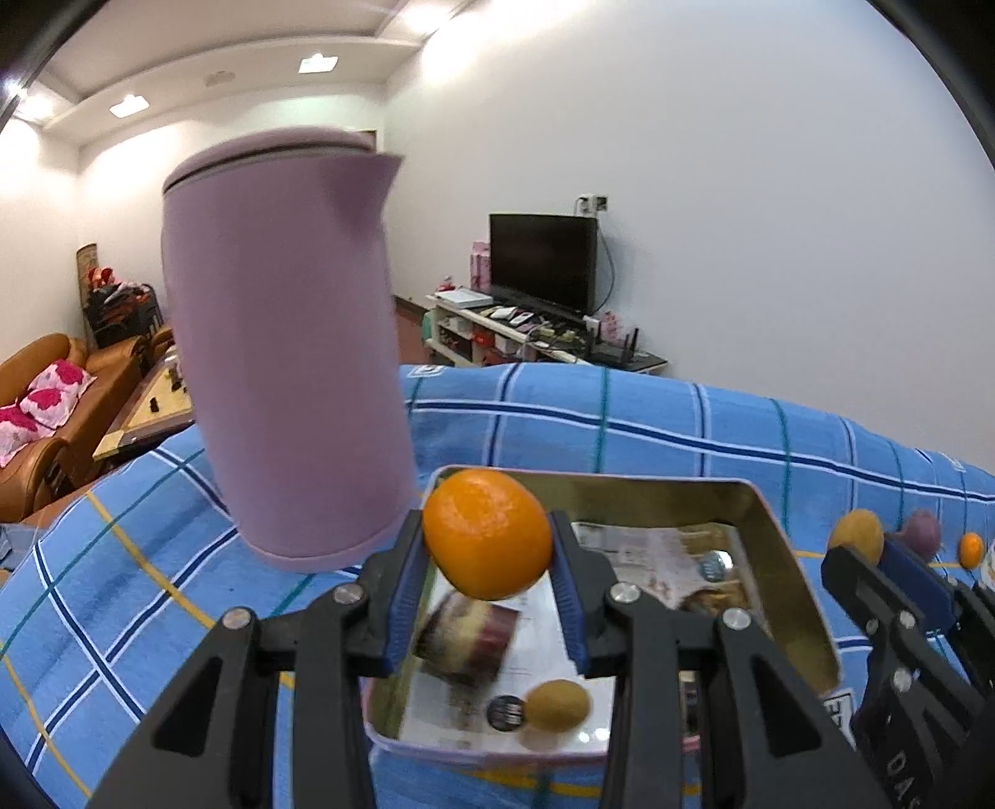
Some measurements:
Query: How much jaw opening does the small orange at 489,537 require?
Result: 1.3 inches
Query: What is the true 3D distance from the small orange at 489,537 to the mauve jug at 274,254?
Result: 5.3 inches
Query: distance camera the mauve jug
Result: 4.9 inches
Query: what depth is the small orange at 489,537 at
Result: 3.7 inches
